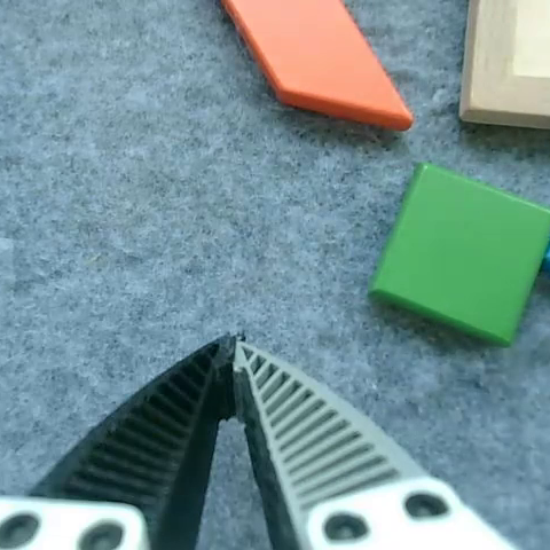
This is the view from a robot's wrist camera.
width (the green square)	3.5 cm
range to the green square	12.4 cm
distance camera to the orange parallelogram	13.1 cm
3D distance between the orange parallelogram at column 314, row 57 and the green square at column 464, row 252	6.1 cm
